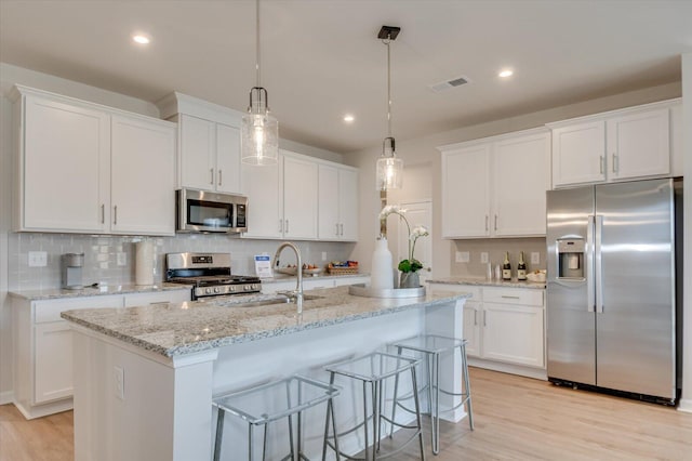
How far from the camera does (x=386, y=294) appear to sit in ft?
8.64

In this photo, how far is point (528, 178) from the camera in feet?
14.2

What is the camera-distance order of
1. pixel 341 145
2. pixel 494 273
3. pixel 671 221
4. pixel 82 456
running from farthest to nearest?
pixel 341 145
pixel 494 273
pixel 671 221
pixel 82 456

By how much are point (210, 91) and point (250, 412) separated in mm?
3056

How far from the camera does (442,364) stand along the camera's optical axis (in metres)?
3.14

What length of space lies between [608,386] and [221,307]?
128 inches

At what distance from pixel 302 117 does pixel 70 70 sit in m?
2.18

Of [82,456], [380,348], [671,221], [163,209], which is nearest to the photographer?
[82,456]

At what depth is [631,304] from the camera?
136 inches

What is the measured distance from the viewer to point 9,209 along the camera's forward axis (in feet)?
11.1

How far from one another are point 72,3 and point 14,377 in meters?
2.81

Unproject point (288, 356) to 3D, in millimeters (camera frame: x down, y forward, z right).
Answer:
(638, 2143, -293)

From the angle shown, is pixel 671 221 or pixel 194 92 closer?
pixel 671 221

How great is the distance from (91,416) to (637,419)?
3516 millimetres

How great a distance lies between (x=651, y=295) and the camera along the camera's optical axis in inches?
133

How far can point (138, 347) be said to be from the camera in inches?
61.7

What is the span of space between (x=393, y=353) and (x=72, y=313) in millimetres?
1887

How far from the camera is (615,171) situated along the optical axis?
3730mm

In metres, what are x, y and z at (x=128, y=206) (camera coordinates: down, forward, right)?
(-0.21, 3.73, -1.92)

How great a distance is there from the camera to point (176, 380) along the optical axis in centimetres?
141

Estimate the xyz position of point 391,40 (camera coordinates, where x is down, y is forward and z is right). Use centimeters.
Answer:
(-135, 300, 33)

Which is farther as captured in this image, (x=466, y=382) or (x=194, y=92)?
(x=194, y=92)

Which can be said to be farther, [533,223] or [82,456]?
[533,223]
